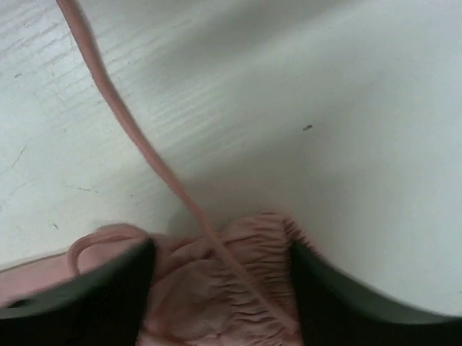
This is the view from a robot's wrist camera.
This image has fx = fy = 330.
Input: What lateral correction lines the TCP up with the thin pink drawstring @ (77, 23) (meters)? Digits only. Positive means right.
Output: -0.05
